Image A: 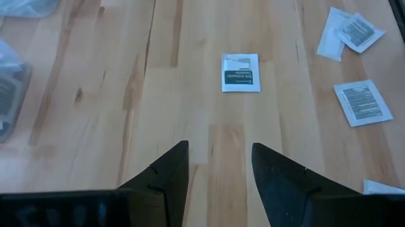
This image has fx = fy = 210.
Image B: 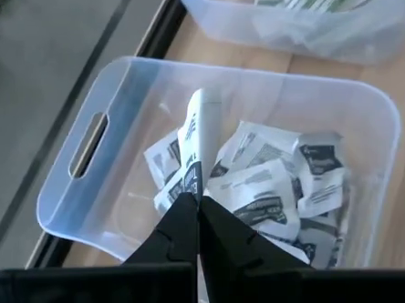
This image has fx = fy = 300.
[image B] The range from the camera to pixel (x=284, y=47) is 268 mm.
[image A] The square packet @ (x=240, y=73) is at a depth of 272 mm.
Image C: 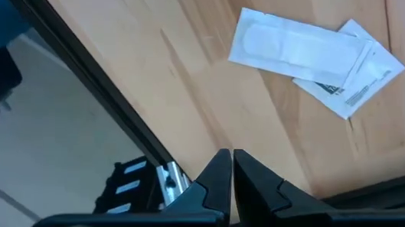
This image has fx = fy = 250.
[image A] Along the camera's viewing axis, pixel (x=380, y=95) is 258 mm out.
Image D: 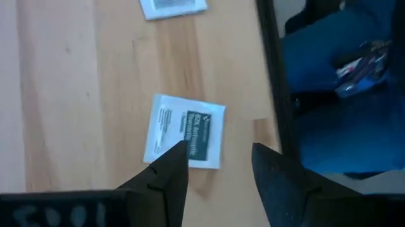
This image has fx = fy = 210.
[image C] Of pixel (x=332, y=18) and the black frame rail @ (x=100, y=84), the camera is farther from the black frame rail @ (x=100, y=84).
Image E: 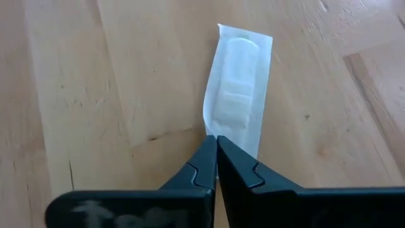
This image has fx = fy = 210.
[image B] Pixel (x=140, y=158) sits 276 mm from the camera.
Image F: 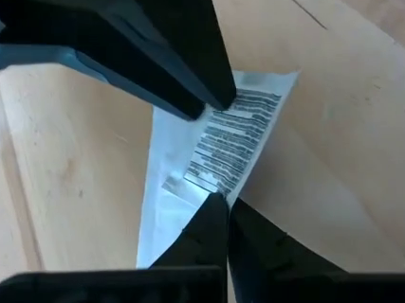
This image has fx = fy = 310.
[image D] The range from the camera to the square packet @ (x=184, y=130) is 158 mm.
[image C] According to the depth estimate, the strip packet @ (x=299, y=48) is 157 mm from the camera.
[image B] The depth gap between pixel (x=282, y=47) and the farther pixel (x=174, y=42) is 47 mm.
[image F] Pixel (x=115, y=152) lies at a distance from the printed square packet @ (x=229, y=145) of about 61 mm.
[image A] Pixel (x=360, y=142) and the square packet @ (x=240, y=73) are 165 mm apart.
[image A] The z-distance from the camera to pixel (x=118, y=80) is 273 mm.
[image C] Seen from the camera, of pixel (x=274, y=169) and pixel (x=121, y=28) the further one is pixel (x=274, y=169).
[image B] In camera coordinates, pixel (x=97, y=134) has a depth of 230 mm.
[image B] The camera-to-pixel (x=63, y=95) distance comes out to 1570 mm.
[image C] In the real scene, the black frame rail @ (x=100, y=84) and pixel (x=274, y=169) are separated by 157 mm, point to point.
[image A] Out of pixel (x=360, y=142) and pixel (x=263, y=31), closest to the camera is pixel (x=360, y=142).
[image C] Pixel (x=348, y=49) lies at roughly 154 mm from the camera.
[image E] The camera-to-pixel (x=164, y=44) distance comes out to 98 mm.
